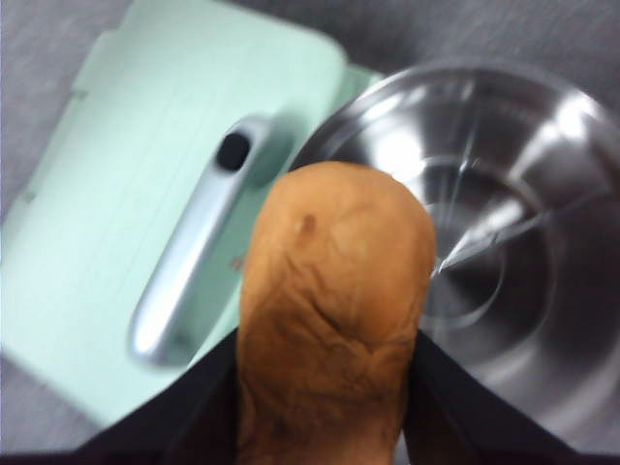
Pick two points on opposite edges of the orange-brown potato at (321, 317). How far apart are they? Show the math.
Physical size: about 3.9 cm
Edge pixels: (240, 306), (417, 331)
Size in the image = sqrt((417 - 240)^2 + (331 - 306)^2) = 179 px
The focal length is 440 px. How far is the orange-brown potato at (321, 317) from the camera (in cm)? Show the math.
Depth = focal length * physical size / size in the image = 440 * 3.9 / 179 = 9.6 cm
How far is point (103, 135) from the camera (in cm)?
27.6
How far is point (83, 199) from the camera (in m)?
0.27
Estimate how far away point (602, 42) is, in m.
0.30
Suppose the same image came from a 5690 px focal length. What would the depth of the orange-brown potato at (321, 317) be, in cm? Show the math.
Depth = focal length * physical size / size in the image = 5690 * 3.9 / 179 = 124.0 cm
